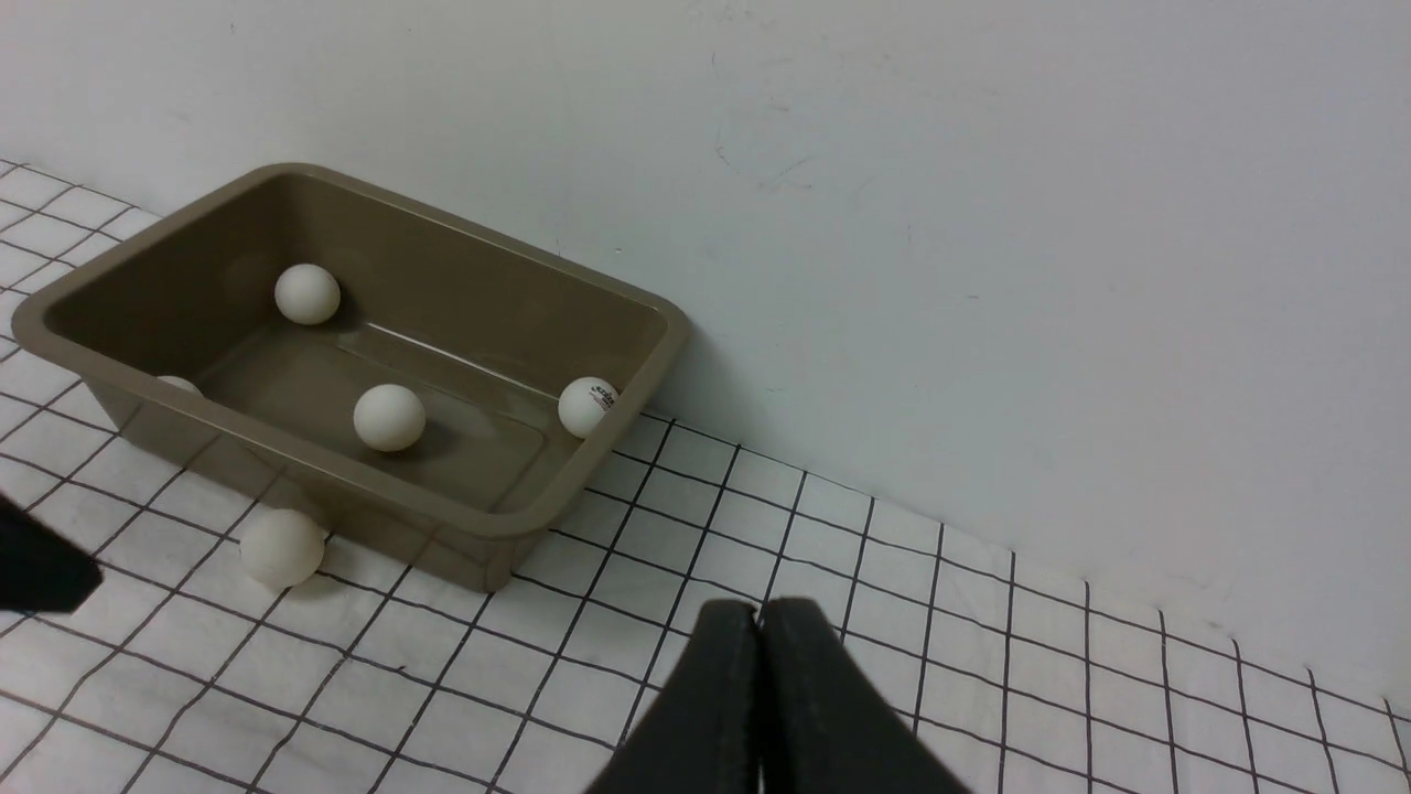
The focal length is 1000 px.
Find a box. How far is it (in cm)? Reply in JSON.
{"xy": [365, 469], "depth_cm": 48.1}
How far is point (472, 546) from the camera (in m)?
0.499
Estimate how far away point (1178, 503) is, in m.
0.592
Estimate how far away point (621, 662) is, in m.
0.534
